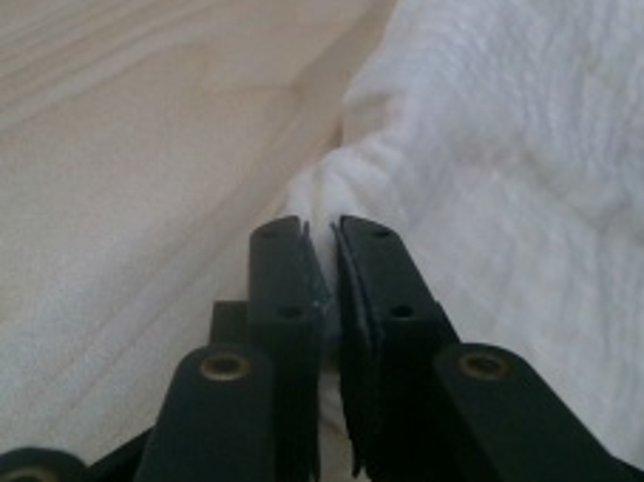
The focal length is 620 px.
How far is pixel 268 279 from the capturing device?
83 millimetres

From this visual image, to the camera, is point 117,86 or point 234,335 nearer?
point 234,335

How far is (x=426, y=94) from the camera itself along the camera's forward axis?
12.1 centimetres

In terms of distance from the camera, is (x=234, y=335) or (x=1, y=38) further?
(x=1, y=38)

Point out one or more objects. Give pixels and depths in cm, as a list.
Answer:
- cloth [600,160]: 15.7 cm

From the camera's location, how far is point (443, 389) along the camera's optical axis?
0.068 metres

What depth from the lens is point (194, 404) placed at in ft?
0.210

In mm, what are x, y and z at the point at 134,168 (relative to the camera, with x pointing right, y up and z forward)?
(-37, 14, 117)

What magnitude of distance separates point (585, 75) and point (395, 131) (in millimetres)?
93

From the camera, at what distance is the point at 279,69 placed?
0.473 feet

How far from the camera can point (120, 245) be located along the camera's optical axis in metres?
0.109

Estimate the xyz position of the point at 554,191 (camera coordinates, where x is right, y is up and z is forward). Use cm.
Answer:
(5.0, 1.1, 13.9)

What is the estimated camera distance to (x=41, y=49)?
11.9 centimetres

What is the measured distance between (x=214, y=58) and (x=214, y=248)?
0.048m

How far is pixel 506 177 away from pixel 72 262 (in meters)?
0.088

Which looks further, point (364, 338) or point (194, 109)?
point (194, 109)

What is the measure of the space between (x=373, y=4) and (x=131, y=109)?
81 mm

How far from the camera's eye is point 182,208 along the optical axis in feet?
0.386
